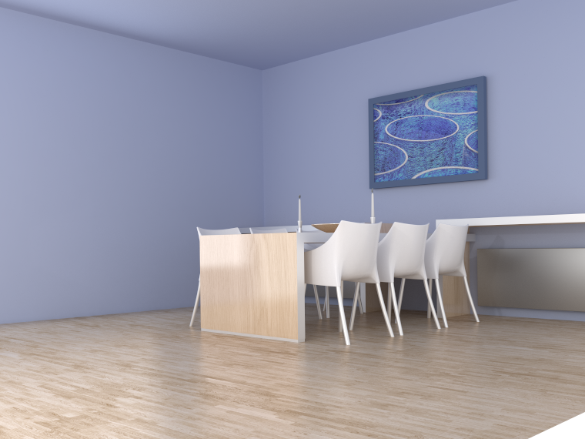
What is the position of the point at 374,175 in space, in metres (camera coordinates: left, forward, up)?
(-0.82, 6.84, 0.43)

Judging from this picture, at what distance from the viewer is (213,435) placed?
7.37 feet

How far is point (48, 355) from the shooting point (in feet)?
13.1

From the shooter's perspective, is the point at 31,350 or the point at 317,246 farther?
the point at 317,246

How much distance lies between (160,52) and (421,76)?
8.66 ft

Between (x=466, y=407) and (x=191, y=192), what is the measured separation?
199 inches

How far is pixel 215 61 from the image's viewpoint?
7.56m

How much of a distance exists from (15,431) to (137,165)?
467cm

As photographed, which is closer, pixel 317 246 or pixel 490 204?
pixel 490 204

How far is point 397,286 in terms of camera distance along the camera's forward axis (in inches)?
264

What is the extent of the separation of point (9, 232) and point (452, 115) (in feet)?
13.3

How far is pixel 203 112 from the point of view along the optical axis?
741 centimetres

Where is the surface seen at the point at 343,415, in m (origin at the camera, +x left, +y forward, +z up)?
(-0.19, 2.50, -0.72)

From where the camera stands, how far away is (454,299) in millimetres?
5967

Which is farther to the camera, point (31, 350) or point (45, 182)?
point (45, 182)

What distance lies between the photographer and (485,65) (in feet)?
20.1

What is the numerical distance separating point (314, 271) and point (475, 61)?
2828 millimetres

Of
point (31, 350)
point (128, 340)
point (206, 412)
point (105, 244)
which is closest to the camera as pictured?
point (206, 412)

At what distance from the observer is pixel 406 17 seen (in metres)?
6.31

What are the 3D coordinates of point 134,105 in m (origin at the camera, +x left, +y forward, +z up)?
(1.57, 6.77, 1.12)

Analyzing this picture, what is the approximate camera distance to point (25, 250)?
5890 millimetres

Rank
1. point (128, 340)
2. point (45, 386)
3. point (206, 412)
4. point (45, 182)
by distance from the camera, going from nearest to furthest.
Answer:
point (206, 412), point (45, 386), point (128, 340), point (45, 182)

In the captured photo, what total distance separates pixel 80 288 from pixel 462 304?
347 centimetres
